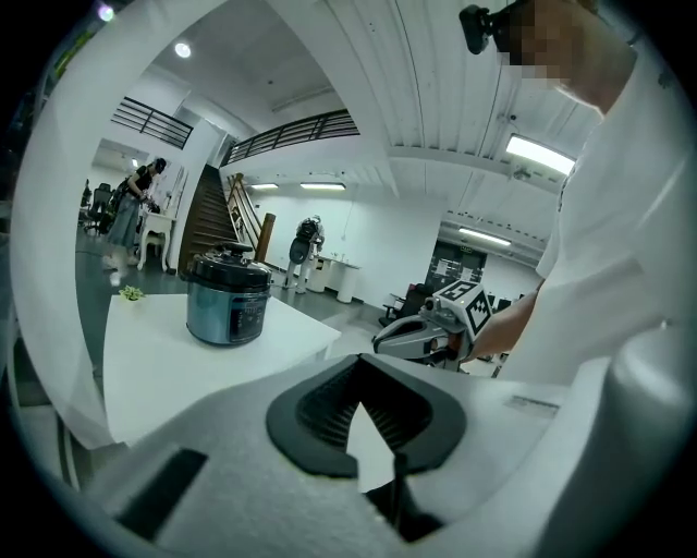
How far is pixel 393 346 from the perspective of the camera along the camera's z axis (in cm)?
24.5

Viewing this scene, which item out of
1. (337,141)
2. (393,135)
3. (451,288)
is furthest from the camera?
(337,141)

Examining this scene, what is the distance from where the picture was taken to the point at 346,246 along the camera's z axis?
3.695m

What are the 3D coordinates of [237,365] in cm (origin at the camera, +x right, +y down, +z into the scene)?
(-30.9, 24.1, 35.5)

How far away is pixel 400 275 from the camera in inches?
128.36

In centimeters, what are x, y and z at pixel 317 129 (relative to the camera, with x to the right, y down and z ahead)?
(-76.1, -310.4, 275.1)

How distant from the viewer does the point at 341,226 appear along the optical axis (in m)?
3.754

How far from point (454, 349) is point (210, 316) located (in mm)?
542

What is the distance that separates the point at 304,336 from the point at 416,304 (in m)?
2.222

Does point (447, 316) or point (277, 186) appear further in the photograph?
point (277, 186)

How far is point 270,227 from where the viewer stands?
285.9 centimetres

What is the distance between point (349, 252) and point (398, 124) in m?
2.574

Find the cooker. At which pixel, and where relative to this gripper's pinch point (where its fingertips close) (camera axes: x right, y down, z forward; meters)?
(227, 298), offset (-0.325, 0.003, 0.242)

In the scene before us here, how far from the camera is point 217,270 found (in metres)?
0.340

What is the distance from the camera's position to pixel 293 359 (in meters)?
0.480

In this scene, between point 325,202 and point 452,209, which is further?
point 325,202

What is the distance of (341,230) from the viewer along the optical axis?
12.310 feet

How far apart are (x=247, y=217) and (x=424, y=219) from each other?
147.46 inches
